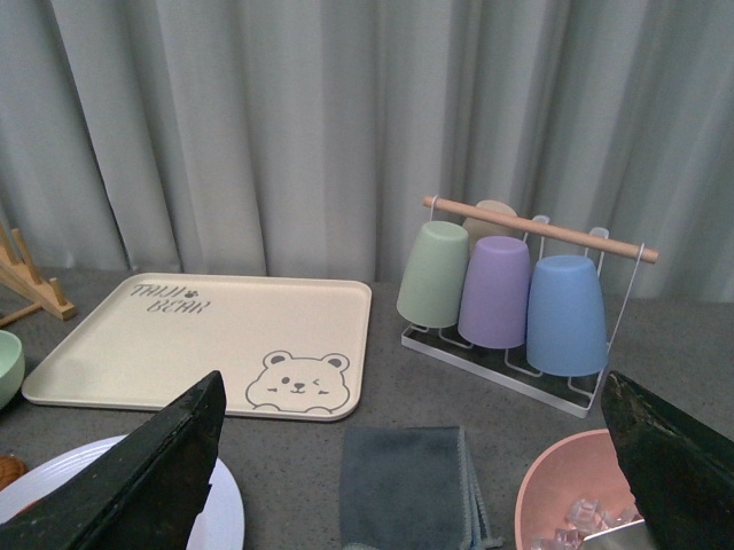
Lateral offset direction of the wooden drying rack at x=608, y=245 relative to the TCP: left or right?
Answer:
right
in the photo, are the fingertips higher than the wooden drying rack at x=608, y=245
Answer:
no
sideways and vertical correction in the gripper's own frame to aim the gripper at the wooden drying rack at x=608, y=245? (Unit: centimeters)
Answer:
right: 23.2 centimeters, then down: 12.8 centimeters
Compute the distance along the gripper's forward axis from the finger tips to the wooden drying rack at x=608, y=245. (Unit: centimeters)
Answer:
33.7 centimeters
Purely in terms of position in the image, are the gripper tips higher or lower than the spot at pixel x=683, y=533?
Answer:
higher
